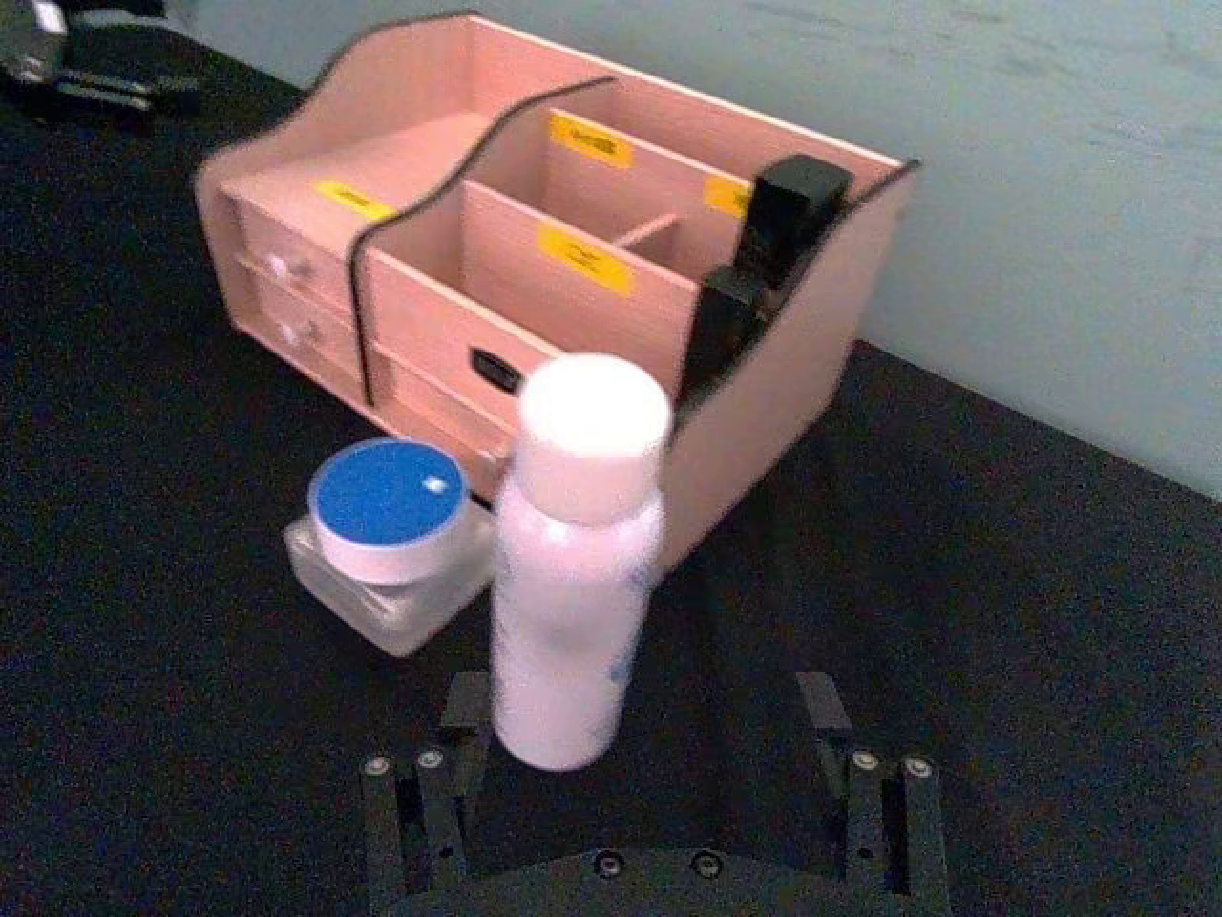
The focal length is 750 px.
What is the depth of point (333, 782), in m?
0.245
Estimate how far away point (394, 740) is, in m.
0.257
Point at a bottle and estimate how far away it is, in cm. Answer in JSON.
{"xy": [579, 505], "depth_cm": 17.1}
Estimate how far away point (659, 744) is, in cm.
26.6
